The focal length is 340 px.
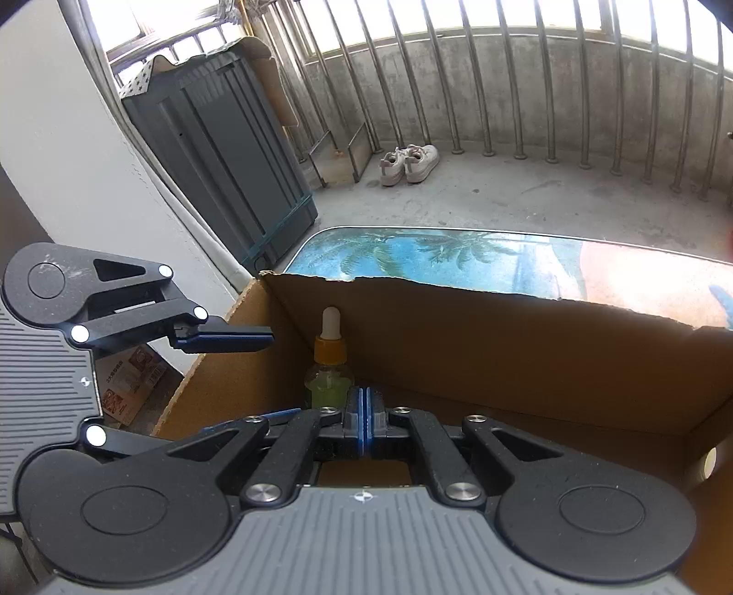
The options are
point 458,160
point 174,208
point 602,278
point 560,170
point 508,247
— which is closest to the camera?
point 602,278

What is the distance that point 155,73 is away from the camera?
58.5 centimetres

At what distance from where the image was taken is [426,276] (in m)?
0.29

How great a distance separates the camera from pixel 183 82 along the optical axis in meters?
0.69

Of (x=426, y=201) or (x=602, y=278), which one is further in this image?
(x=426, y=201)

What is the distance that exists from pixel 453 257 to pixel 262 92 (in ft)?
3.29

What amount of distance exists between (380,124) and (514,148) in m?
0.66

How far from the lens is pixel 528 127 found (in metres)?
1.13

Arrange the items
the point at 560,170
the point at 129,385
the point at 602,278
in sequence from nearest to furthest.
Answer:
the point at 602,278 < the point at 129,385 < the point at 560,170

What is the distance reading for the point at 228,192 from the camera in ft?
3.10

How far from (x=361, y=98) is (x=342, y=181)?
0.45 metres

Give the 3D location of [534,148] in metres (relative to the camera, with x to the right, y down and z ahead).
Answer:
(0.722, -0.696, 1.172)

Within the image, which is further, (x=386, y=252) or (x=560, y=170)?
(x=560, y=170)

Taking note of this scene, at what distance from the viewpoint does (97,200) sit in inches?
22.35

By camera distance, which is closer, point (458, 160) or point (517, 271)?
point (517, 271)

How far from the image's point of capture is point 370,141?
154.3 cm

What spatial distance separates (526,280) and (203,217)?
0.92 meters

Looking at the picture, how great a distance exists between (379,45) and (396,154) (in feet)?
1.73

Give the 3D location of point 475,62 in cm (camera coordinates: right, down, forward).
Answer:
(44.7, -99.6, 101.9)

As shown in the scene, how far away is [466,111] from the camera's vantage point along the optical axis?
1.23 metres

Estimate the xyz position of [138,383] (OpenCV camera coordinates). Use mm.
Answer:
(-741, 229, 940)

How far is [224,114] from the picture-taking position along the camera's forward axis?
2.743 ft

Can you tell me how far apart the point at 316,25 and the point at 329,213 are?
0.96 meters
